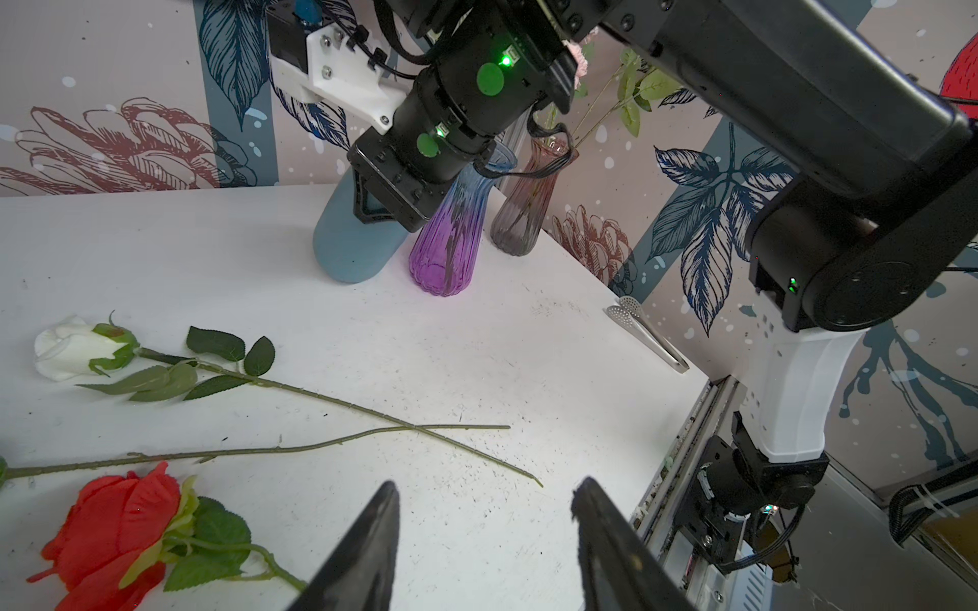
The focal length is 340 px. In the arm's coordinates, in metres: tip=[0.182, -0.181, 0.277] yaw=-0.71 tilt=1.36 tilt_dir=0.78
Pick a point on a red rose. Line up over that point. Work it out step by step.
Red rose: pixel (110, 523)
Going straight down, the gripper lands: below the picture
Offset right in the picture ~ -0.174 m
Offset up in the picture ~ 0.047 m
Picture right, in the arm's axes = (cos(yaw), sin(yaw)) = (cos(-0.71), sin(-0.71)) = (0.758, -0.652)
Picture up, in the arm's axes = (-sin(yaw), cos(yaw)) = (0.652, 0.758)
Move = offset right * picture right + offset up * picture up = -0.174 * (0.758, -0.652) + 0.047 * (0.652, 0.758) = (-0.101, 0.149) m
Goal = tip + move = (0.182, -0.181) + (-0.101, 0.149) = (0.081, -0.032) m
Length of the move = sqrt((-0.101)**2 + 0.149**2) = 0.180 m
Lined up already (within 0.02 m)? 0.180 >= 0.02, so no
